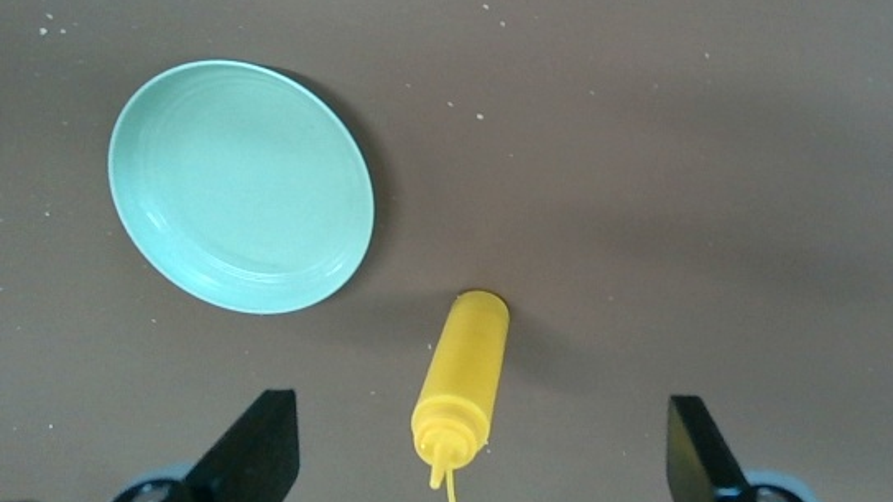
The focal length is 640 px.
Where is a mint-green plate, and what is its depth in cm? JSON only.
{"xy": [239, 178], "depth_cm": 48.4}
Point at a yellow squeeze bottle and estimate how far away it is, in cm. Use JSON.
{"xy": [454, 405], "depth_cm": 38.0}
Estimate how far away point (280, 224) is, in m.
0.50
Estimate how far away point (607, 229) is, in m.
0.48
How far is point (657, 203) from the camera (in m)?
0.47
